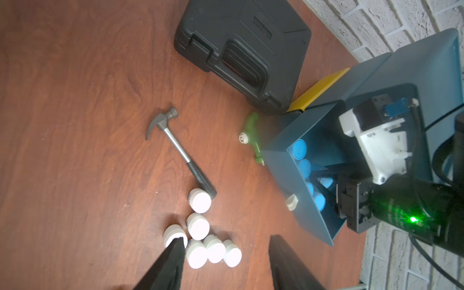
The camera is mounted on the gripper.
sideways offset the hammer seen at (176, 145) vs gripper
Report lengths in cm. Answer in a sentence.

The side offset from the fingertips to the hammer seen at (176, 145) works out to 9.1 centimetres to the left.

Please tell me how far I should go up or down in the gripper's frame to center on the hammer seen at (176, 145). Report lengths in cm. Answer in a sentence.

The TCP, moving up or down in the tool frame to center on the hammer seen at (176, 145), needs to go 3.3 centimetres down.

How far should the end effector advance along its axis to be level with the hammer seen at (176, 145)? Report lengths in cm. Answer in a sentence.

Along the gripper's pointing direction, the hammer seen at (176, 145) lies ahead of the fingertips by 19.0 centimetres.

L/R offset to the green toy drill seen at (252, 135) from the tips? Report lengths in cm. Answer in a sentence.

The lateral move that lines the hand up with the green toy drill seen at (252, 135) is 5.0 centimetres to the right.

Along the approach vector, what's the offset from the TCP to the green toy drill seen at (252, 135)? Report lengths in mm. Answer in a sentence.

Moving straight along its axis, the tool tip reaches the level of the green toy drill seen at (252, 135) after 248 millimetres.

